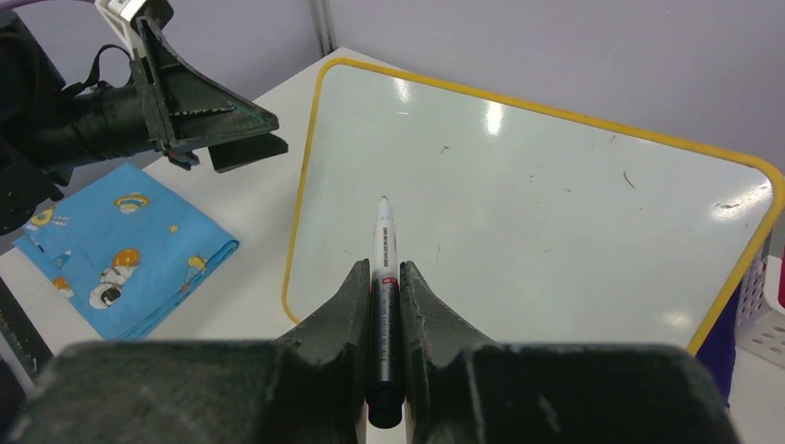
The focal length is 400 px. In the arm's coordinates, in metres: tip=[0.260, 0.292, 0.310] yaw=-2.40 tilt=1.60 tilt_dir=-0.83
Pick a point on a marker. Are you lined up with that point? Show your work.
Marker: pixel (384, 232)
Going straight down, the gripper lands at: (386, 268)
Error right in the image: about -0.002 m
Error up in the image: about 0.029 m
Image right, in the arm's axes = (cos(yaw), sin(yaw)) = (cos(-2.40), sin(-2.40)) = (-0.737, -0.675)
Image up, in the arm's axes = (-sin(yaw), cos(yaw)) = (0.675, -0.737)
Move = error right * image right + error up * image up = -0.002 * (-0.737, -0.675) + 0.029 * (0.675, -0.737) = (0.021, -0.020) m
Goal = tip + move = (0.260, 0.292) + (0.021, -0.020) = (0.281, 0.272) m
Distance to move = sqrt(0.021^2 + (-0.020)^2) = 0.029 m
Lined up (within 0.02 m)? 0.029 >= 0.02, so no
